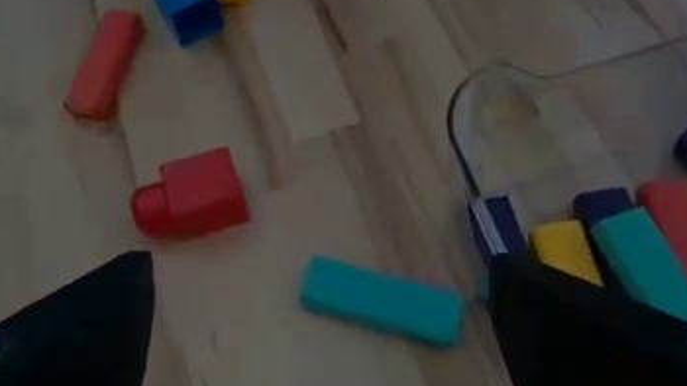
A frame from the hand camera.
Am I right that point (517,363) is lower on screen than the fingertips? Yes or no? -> yes
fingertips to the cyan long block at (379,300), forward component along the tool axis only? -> 16.9 cm
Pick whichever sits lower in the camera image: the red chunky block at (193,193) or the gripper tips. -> the gripper tips
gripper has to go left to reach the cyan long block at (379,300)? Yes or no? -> no
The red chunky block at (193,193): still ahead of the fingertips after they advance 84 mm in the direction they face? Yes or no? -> yes
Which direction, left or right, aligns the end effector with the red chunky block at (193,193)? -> left
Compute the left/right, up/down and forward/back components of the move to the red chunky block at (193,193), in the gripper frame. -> left by 4.9 cm, down by 7.0 cm, forward by 20.5 cm
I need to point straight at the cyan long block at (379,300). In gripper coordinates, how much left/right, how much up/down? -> right by 4.3 cm, down by 11.1 cm
